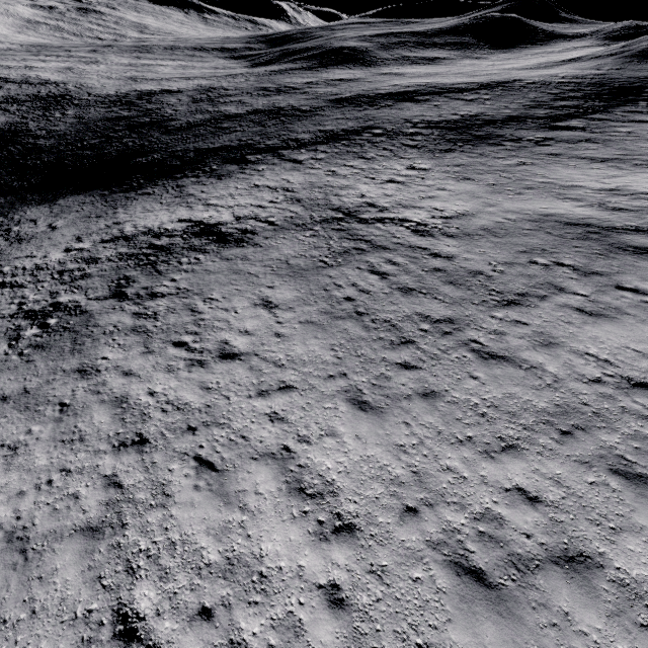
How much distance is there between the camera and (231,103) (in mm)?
50750

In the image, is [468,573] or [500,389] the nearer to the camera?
[468,573]

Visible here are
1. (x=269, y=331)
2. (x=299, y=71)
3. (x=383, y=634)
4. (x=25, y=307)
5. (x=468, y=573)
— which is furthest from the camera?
(x=299, y=71)

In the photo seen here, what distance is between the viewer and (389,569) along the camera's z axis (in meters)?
5.86

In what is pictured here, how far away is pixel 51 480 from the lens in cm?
817

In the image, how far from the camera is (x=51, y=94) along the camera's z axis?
62250 mm

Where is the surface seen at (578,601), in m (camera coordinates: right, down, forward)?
(4.12, 4.50, 5.25)

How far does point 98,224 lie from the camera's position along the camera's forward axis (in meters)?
26.3

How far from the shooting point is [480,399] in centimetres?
848

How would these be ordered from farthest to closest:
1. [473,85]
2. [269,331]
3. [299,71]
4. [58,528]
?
1. [299,71]
2. [473,85]
3. [269,331]
4. [58,528]

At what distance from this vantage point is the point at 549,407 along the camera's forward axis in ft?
26.5

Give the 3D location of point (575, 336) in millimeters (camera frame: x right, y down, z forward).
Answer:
(7644, 385, 9844)

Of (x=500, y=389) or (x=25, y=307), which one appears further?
(x=25, y=307)

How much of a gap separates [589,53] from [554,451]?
228 ft

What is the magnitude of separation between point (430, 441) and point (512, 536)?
88.6 inches

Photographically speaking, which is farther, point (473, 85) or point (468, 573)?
point (473, 85)

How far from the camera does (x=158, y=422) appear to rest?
9219 millimetres

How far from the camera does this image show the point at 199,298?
14.6m

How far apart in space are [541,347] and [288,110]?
4765 cm

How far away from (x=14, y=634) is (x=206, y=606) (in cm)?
343

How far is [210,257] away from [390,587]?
16.4m

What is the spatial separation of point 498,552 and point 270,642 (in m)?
4.21

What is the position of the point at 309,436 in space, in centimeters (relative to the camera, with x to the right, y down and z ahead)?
(-37, 286, 821)
